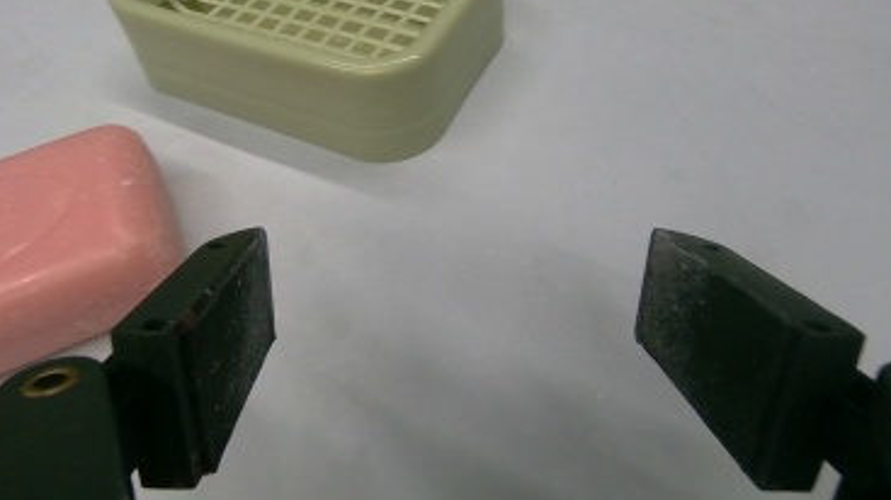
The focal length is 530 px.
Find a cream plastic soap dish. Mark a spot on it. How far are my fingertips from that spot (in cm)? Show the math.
Where the fingertips would meet: pixel (453, 273), depth ≈ 11.2 cm
Cream plastic soap dish: pixel (336, 64), depth ≈ 14.4 cm
Ahead = object depth − fingertip depth = 14.4 − 11.2 = 3.2 cm
Right of the fingertips ≈ -2.9 cm
Down from the fingertips ≈ -5.5 cm
Distance = √(ahead² + right² + down²) = √(3.2² + (-2.9)² + (-5.5)²) = 7.0 cm
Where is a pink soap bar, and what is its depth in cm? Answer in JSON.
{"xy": [40, 236], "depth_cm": 12.5}
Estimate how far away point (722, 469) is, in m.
0.11
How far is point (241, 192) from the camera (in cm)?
16.3
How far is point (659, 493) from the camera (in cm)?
11.0
